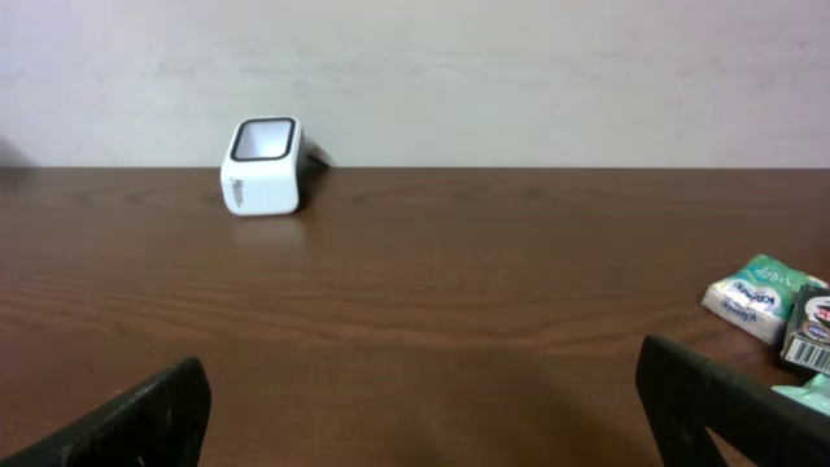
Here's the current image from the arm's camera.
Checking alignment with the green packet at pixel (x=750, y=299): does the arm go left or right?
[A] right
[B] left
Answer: A
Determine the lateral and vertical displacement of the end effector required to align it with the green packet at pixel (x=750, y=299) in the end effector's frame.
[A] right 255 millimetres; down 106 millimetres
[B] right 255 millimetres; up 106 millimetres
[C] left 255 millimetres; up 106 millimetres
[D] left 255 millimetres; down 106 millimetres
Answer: A
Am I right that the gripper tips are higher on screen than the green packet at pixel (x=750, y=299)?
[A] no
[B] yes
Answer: A
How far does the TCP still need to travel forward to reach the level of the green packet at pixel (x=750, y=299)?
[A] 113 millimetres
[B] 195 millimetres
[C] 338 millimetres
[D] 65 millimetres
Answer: B
